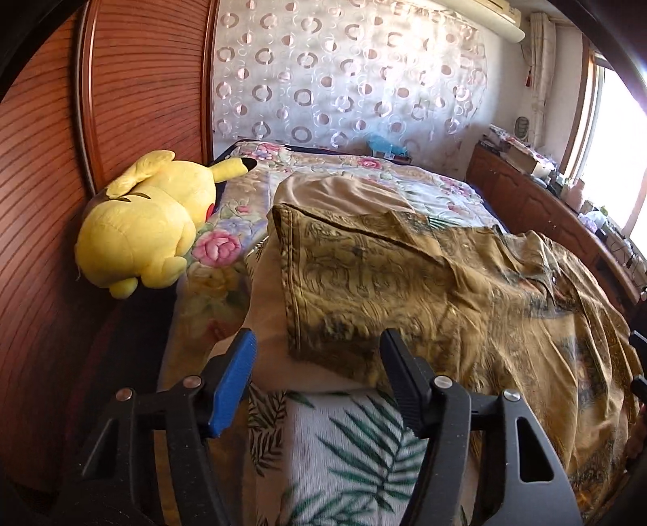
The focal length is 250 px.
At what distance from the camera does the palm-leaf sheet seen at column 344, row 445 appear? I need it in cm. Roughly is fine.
11cm from the camera.

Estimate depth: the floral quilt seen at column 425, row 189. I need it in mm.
It's about 1071mm away.

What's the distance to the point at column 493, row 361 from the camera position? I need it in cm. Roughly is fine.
Roughly 14cm.

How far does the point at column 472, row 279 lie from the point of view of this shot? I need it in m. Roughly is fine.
Approximately 0.17m.

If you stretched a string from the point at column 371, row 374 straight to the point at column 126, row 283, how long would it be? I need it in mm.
I'd say 491mm.

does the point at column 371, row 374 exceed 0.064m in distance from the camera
yes

